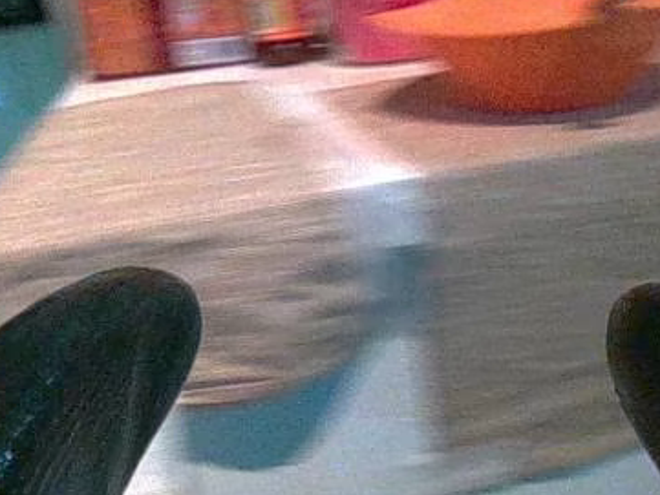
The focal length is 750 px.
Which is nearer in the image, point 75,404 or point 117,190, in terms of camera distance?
point 75,404

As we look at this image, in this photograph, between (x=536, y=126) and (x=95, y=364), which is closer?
(x=95, y=364)

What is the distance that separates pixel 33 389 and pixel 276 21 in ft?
2.168

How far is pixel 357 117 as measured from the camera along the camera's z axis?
0.467 metres

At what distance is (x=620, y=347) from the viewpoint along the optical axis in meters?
0.101

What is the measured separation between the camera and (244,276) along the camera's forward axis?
1.129 feet

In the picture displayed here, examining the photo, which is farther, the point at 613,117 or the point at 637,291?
the point at 613,117

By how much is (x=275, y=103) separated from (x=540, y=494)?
322mm

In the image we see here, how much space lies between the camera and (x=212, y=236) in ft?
1.108

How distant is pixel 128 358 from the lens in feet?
0.270

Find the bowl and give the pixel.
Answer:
(549, 42)

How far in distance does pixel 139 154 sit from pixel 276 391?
170mm

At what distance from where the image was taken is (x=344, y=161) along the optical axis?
1.253 feet

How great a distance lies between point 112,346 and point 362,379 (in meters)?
0.343

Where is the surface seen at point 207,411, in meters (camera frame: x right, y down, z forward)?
(-0.066, 0.088, 0.401)

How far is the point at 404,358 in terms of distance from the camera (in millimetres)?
411

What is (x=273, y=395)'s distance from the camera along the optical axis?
0.373 meters

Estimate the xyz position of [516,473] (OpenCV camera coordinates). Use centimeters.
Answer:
(11.6, 14.0, 46.0)
